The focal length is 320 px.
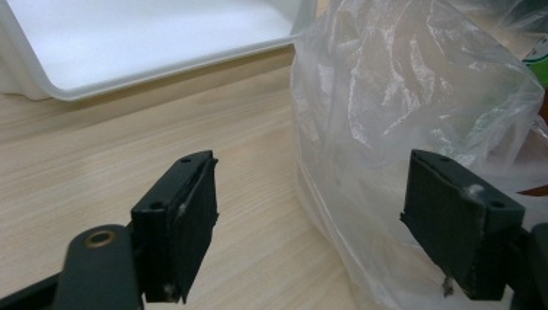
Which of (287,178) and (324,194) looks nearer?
(324,194)

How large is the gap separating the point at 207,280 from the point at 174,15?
0.278m

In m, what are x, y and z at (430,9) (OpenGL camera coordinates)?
(0.071, 0.066, -0.138)

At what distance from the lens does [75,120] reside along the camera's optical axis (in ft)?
0.737

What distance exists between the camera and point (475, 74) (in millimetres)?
130

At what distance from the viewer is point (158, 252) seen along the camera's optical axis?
0.069 m

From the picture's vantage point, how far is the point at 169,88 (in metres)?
0.262

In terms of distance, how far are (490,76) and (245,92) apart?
188mm

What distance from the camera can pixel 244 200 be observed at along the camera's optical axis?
0.675 ft

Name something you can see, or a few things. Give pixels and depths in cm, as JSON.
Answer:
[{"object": "plastic bag", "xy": [401, 90], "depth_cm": 14.4}]

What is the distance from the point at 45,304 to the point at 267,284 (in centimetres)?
12.6

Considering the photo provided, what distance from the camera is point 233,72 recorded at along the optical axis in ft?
0.955

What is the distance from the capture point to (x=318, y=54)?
0.163 m

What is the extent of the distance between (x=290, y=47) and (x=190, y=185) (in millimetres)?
284

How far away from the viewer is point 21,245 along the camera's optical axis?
6.58 inches

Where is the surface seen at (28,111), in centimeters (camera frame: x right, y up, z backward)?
(-16.9, 3.0, -22.3)

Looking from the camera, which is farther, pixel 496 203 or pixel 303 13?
pixel 303 13

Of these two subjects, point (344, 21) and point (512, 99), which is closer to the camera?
point (512, 99)
